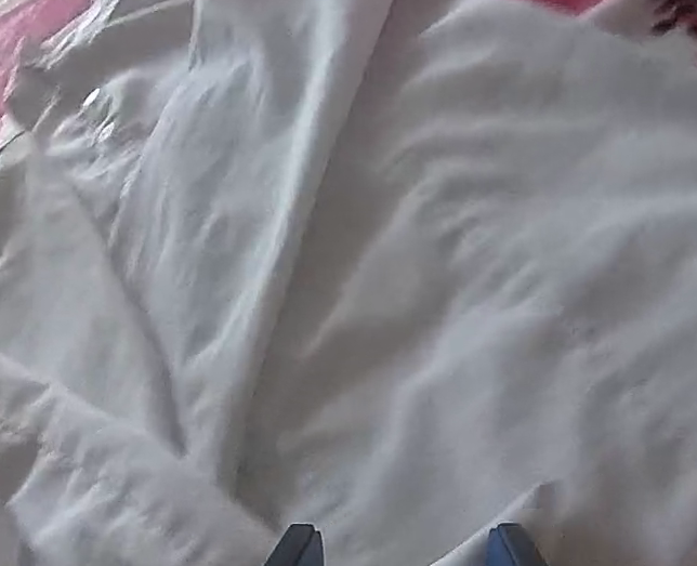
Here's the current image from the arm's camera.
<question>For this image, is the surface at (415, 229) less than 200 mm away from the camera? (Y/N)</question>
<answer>N</answer>
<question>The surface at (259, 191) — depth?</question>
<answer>365 mm</answer>
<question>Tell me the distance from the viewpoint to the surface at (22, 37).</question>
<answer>718 mm</answer>
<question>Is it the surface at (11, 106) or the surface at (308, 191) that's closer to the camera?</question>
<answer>the surface at (308, 191)</answer>
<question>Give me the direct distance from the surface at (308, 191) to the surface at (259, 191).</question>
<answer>40 mm</answer>
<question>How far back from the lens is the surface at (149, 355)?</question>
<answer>342 mm</answer>
